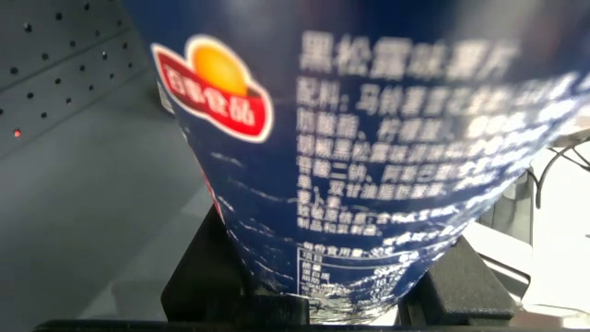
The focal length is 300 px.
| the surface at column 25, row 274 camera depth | 7.4 inches |
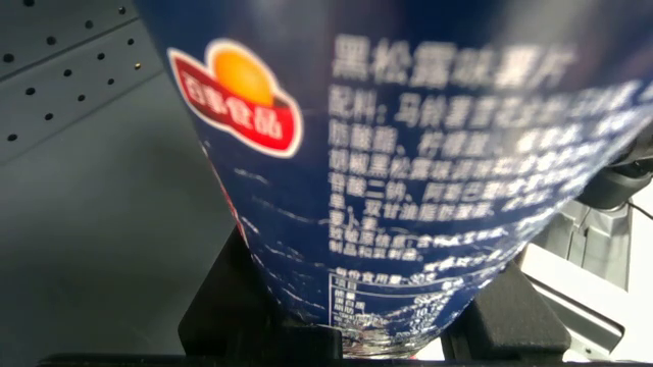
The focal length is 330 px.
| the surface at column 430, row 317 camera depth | 2.5 inches |
